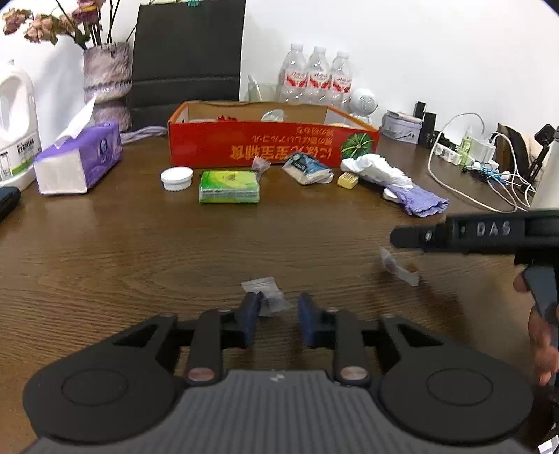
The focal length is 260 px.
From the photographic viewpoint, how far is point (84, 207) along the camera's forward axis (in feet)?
0.812

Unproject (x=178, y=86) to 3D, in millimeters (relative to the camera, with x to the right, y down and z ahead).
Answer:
(-217, -317, 468)

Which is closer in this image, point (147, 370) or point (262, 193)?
point (147, 370)

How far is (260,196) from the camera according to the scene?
29.6 cm

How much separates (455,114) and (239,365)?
3.254 feet

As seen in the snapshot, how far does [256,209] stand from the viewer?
271mm

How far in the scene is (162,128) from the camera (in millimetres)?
480

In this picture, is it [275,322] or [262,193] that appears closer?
[275,322]

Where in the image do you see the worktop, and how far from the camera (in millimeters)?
(140, 244), 210 millimeters

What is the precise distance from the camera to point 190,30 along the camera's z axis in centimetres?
40.4

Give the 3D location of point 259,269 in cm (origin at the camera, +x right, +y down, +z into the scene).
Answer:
(-1.5, 2.7, 20.2)

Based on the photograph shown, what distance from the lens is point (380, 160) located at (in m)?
0.322

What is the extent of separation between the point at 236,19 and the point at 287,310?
562 mm

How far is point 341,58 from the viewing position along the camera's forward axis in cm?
55.1

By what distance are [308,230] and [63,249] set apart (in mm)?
247

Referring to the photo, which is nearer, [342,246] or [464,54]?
[342,246]

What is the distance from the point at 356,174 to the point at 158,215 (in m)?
0.261

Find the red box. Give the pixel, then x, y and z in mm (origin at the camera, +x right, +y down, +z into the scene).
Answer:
(273,147), at (-9, -121, 351)

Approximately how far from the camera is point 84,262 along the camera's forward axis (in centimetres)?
18.1

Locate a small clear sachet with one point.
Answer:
(266, 293)
